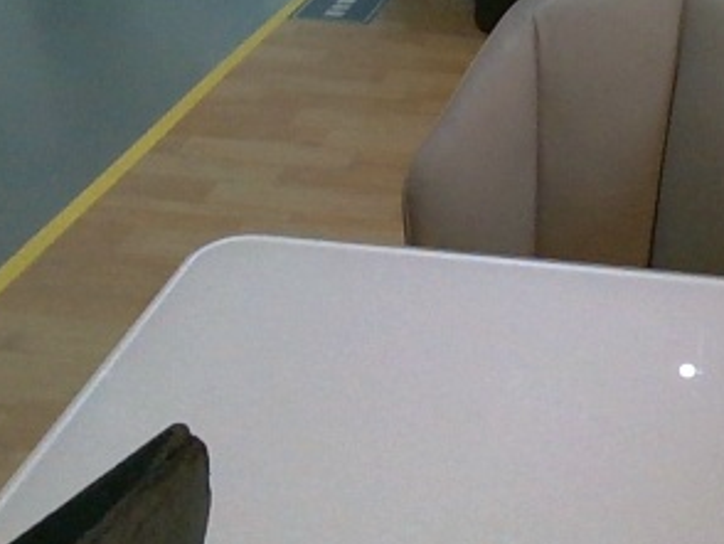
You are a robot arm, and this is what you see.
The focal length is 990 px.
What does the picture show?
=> It shows the corner of a bare, pale table with a beige seat behind it and a dark gripper finger in the foreground.
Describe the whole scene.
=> A pale tabletop with a rounded corner fills the lower part of the view, with a small bright spot on its right side and a dark gripper finger at the bottom left. Behind it is a beige padded seat on a wood-look floor. At the upper left, a yellow line separates the wood-look floor from a blue-grey area.
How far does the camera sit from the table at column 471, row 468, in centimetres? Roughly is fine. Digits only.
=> 62
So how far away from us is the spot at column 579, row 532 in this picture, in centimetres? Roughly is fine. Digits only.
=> 56
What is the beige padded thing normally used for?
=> Sitting on
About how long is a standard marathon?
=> About 42 kilometres
